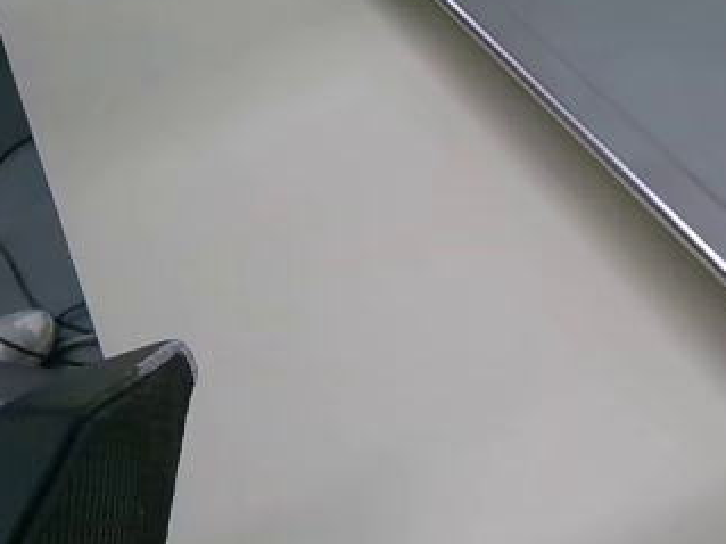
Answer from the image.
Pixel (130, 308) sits 8.2 inches from the camera.
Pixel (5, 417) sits 3.0 inches from the camera.
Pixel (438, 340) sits 7.3 inches from the camera.
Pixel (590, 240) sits 7.7 inches from the camera.
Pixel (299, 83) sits 10.0 inches from the camera.
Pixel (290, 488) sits 6.6 inches from the camera.
